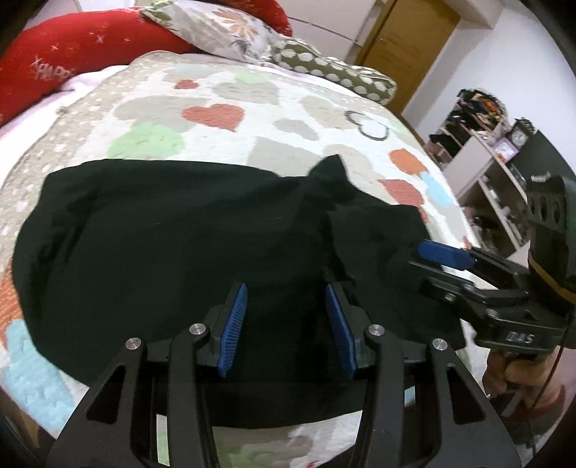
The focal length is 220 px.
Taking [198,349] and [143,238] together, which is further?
[143,238]

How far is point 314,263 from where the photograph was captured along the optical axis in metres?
0.15

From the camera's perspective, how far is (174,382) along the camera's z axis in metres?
0.05

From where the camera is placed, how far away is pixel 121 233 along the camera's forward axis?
0.389 ft

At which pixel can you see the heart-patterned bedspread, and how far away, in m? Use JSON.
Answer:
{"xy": [216, 108], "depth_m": 0.281}

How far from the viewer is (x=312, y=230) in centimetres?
16.2

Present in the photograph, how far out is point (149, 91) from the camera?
26.4cm

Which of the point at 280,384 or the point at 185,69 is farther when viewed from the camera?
the point at 185,69

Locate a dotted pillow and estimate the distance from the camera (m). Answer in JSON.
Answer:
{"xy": [331, 68], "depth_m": 0.522}

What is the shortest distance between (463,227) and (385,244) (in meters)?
0.29

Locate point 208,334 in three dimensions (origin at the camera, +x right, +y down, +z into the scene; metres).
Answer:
(-0.028, 0.037, 0.073)

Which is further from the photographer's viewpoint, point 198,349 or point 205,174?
point 205,174

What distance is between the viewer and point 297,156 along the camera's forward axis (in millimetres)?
260

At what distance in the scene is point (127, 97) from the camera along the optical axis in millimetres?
241

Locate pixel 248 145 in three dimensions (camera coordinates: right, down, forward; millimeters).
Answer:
(-43, -105, 244)

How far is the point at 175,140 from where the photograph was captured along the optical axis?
21.6cm

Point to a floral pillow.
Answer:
(223, 28)

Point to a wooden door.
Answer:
(403, 40)

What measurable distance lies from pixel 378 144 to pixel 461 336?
349 millimetres

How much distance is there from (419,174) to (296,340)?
386 mm

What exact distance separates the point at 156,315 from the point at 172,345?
2.12 inches
